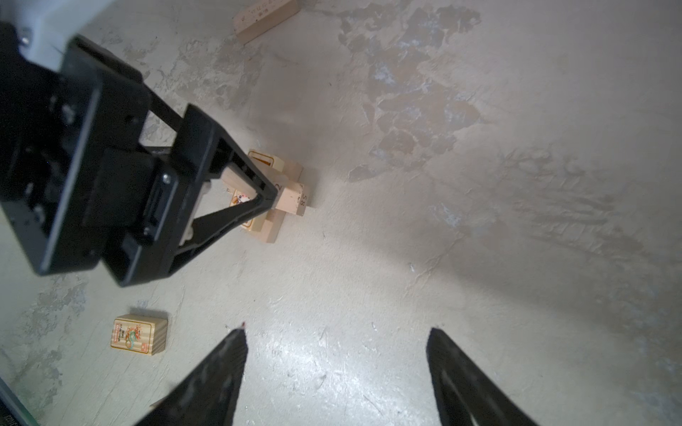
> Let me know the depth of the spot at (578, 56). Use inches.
7.1 inches
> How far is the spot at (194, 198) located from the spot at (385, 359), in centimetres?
17.4 centimetres
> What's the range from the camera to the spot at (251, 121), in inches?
10.3 inches
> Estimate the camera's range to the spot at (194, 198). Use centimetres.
9.5 centimetres
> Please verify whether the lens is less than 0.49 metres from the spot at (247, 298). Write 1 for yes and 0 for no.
1
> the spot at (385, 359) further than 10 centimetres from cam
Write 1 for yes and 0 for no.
1
